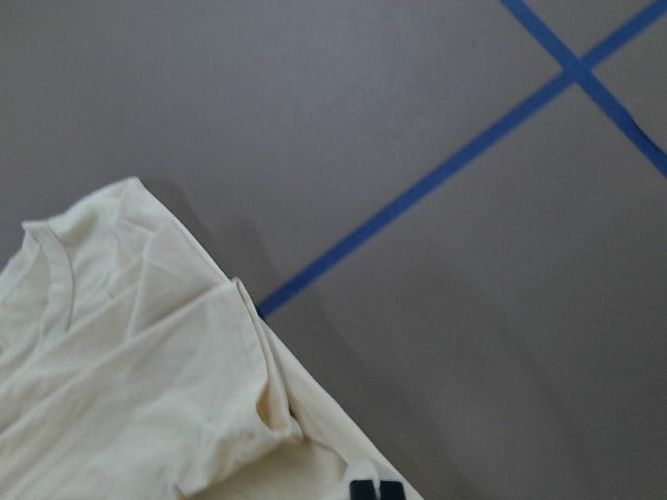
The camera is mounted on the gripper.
- Straight-line distance, the surface at (476, 447) to the surface at (257, 308)? In millimeters, please.
- Approx. 152 mm
- Check: the surface at (257, 308) nearer than 240 mm to camera?
- Nope
- distance from camera to the surface at (644, 421)? In millimeters, please.
- Approx. 252 mm
- Depth reading at the surface at (280, 196)? In millimeters, please.
- Approx. 314 mm
